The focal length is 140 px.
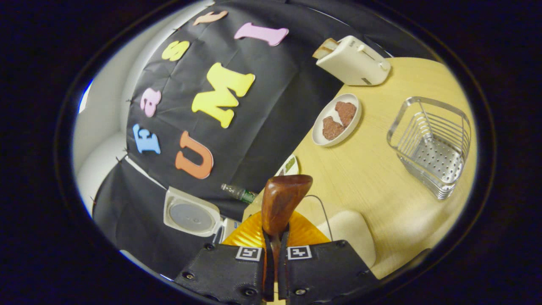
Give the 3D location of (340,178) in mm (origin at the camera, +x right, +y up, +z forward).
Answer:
(157, -60, 282)

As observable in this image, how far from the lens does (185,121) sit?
0.721 m

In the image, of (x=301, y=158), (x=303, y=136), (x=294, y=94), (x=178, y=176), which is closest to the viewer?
(x=301, y=158)

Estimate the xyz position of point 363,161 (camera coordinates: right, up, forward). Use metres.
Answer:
(0.191, -0.014, 0.239)

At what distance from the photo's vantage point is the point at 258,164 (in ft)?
2.720

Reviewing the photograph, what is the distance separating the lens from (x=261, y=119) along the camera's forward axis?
69.9 cm

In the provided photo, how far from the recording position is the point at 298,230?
9.5 centimetres

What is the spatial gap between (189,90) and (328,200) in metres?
0.926

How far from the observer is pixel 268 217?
0.302 ft

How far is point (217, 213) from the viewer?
44.9cm

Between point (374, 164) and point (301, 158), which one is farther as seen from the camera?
point (301, 158)

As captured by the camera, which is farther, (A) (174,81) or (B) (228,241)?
(A) (174,81)

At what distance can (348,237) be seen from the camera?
0.161m

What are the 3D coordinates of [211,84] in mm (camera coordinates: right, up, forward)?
(-343, 455, 615)

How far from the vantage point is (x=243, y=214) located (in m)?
0.865

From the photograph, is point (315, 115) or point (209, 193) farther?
point (209, 193)

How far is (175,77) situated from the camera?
0.570m

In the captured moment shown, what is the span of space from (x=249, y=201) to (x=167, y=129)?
30.33 inches

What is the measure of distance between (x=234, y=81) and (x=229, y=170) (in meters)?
0.611

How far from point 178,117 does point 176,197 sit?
61.3 cm

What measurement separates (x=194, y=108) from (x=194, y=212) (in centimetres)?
65.5

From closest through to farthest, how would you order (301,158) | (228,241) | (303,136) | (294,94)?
(228,241)
(301,158)
(294,94)
(303,136)

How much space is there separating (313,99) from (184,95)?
0.771 m
